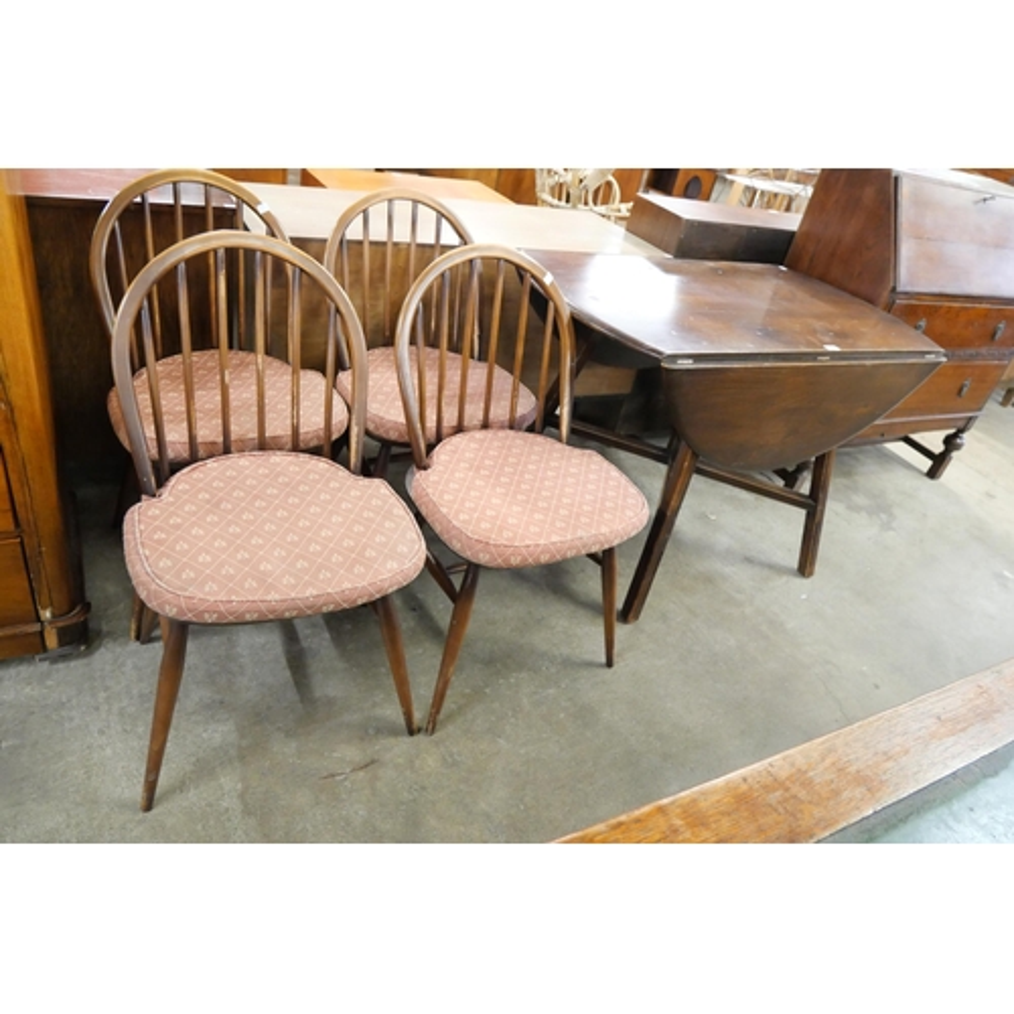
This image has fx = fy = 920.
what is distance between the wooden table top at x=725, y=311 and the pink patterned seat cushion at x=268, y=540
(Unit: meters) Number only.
0.99
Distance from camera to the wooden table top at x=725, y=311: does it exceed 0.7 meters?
yes
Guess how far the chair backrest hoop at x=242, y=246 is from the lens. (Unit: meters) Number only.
1.38
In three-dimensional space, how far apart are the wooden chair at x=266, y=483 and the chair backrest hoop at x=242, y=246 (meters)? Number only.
0.36
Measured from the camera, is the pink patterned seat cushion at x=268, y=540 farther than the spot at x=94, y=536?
no
